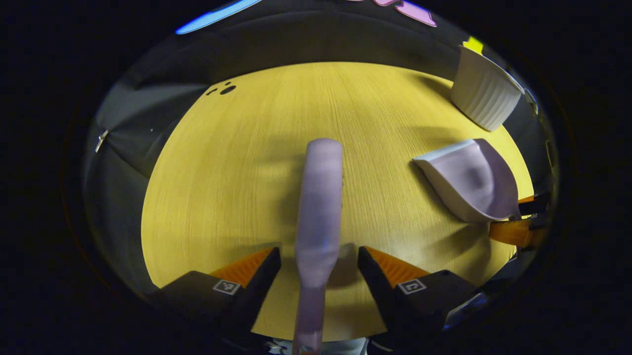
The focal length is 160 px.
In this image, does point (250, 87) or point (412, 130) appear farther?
point (250, 87)

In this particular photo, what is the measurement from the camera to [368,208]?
179 millimetres

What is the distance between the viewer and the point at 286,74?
347 mm

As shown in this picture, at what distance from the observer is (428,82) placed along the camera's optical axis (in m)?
0.314

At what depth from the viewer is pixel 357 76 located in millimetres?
318

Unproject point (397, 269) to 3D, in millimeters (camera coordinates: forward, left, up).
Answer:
(88, -61, -75)

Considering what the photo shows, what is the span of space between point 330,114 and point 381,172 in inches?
5.75

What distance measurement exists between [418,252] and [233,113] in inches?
17.09

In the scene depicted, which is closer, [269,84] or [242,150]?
[242,150]

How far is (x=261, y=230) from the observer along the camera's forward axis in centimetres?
17.6

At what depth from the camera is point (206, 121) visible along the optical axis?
11.52 inches

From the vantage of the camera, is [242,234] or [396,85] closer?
[242,234]

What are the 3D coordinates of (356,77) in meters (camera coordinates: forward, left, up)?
(0.315, -0.107, 0.306)

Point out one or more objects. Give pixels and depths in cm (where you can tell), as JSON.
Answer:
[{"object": "broom", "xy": [318, 217]}, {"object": "tabletop", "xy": [232, 187], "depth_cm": 20.6}]

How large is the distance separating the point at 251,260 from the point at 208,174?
0.621 feet

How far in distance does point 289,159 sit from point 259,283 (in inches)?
6.97

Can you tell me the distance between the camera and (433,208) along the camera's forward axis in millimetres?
168

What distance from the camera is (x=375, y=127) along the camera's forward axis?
0.232 m
